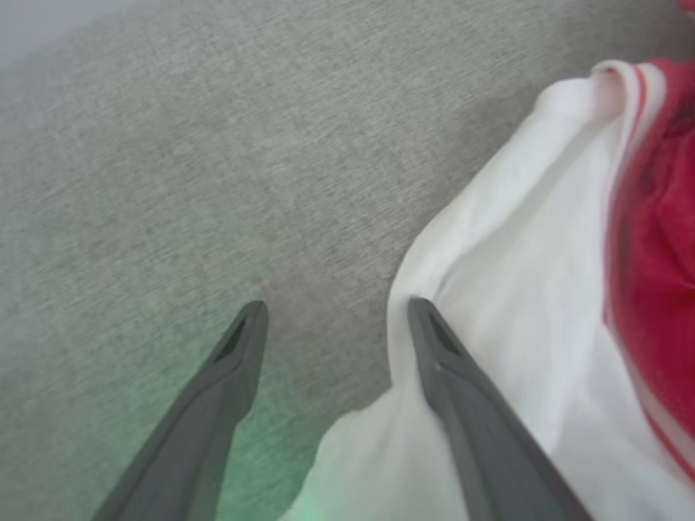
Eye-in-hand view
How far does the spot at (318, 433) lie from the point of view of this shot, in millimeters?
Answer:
106mm.
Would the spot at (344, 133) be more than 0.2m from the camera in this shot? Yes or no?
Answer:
No.
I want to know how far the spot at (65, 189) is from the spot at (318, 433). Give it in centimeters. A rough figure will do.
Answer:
12cm.
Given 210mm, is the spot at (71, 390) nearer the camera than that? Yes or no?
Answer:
Yes.
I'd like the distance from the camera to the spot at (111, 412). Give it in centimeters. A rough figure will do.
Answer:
11cm.
